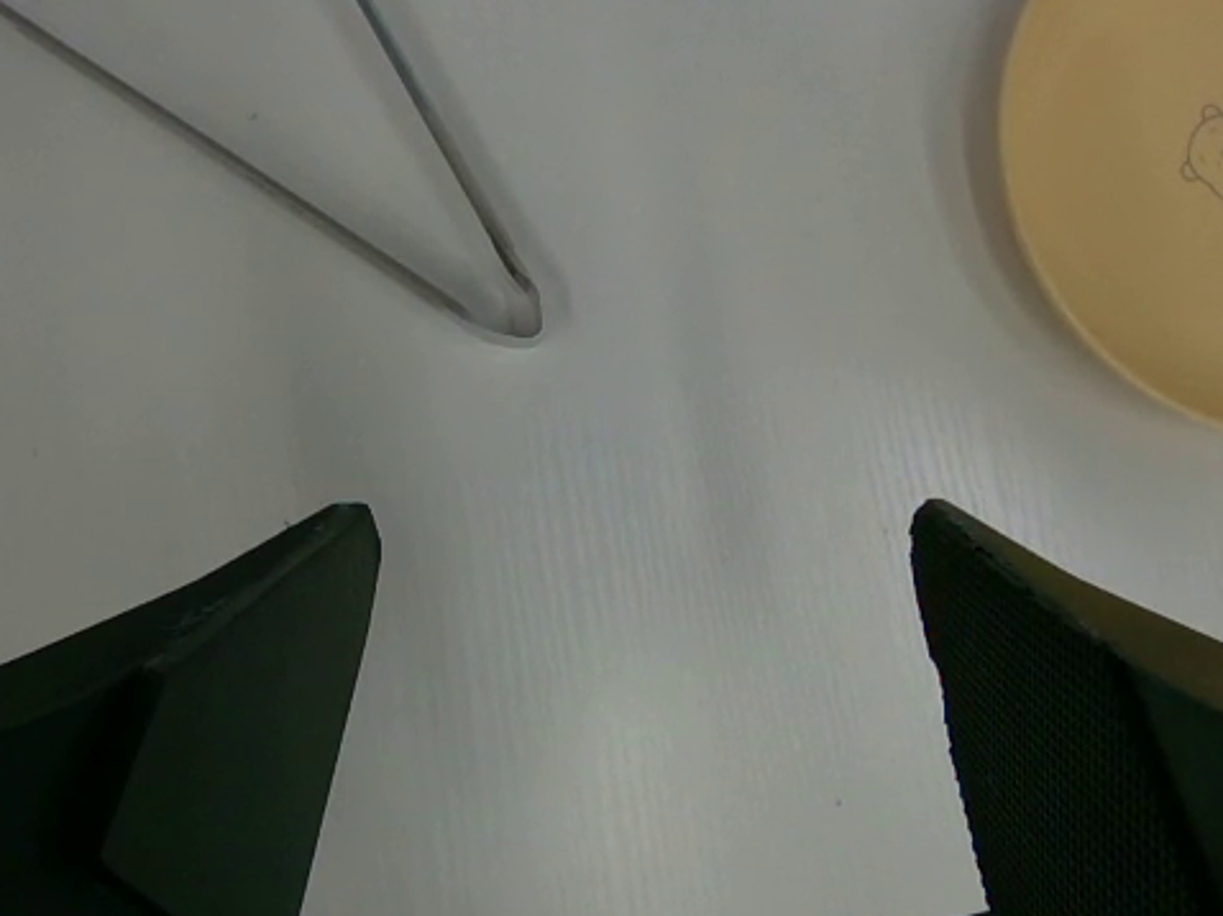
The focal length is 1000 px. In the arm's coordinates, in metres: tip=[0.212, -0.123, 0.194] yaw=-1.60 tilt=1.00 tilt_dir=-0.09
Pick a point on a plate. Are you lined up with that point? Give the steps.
Plate: pixel (1216, 126)
Spot straight below the gripper: (592, 525)
Error right in the image ≈ 0.222 m
Error up in the image ≈ 0.141 m
Image right, in the arm's axes = (cos(yaw), sin(yaw)) = (cos(-1.60), sin(-1.60)) = (-0.029, -1.000)
Image up, in the arm's axes = (-sin(yaw), cos(yaw)) = (1.000, -0.029)
Move = error right × image right + error up × image up = 0.222 × (-0.029, -1.000) + 0.141 × (1.000, -0.029) = (0.135, -0.226) m
Target = tip + move = (0.212, -0.123) + (0.135, -0.226) = (0.347, -0.349) m
Distance to move = √(0.135² + (-0.226)²) = 0.263 m
Lined up (within 0.02 m)? 0.263 ≥ 0.02, so no
